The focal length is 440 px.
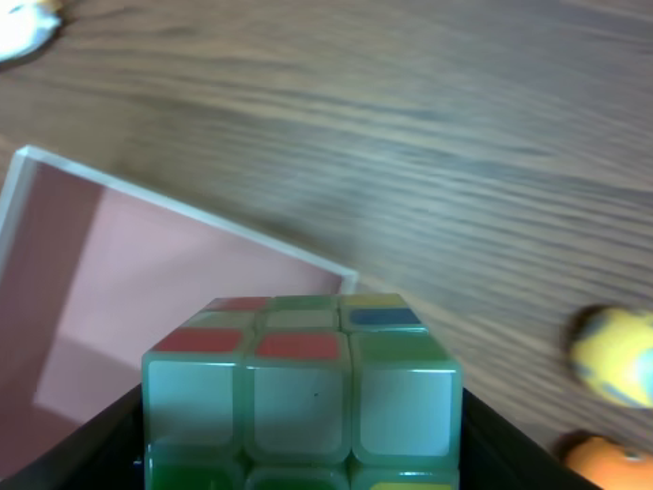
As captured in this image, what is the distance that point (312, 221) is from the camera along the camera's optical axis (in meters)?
0.311

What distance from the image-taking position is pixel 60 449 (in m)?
0.061

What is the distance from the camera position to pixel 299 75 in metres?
0.308

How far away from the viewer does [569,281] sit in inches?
12.01

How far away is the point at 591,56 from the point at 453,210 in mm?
133

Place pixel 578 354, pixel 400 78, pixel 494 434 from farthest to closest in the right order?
pixel 400 78, pixel 578 354, pixel 494 434

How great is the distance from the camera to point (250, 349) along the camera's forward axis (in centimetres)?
8.0

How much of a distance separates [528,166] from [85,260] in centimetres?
32.3

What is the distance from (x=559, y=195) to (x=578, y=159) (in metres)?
0.026

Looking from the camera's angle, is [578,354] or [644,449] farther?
[644,449]

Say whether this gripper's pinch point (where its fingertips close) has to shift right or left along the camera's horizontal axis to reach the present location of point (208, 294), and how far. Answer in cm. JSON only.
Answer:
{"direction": "left", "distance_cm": 7.8}

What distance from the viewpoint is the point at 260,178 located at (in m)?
0.311

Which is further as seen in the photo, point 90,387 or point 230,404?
point 90,387

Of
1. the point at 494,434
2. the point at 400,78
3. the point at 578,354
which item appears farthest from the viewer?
the point at 400,78

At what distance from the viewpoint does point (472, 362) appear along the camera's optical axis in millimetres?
309

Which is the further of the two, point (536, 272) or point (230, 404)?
point (536, 272)

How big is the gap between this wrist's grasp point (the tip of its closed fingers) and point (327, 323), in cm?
1.9

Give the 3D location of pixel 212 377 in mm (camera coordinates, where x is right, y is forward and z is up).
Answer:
(-19, 74, -23)

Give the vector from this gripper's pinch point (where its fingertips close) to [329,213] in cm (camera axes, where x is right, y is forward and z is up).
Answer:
(0.9, 21.5, 5.7)

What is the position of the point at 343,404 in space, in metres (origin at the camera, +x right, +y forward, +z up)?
(0.003, 0.074, -0.027)

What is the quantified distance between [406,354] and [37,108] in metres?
0.354

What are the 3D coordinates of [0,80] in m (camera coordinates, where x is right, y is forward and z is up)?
(-0.249, 0.317, 0.126)

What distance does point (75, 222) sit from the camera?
0.303 m

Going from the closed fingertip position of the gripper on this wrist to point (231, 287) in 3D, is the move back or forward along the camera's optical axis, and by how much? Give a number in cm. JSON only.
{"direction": "forward", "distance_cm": 22.0}

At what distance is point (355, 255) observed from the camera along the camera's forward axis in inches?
12.21

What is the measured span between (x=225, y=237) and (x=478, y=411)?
0.258 meters

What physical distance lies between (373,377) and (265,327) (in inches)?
1.15
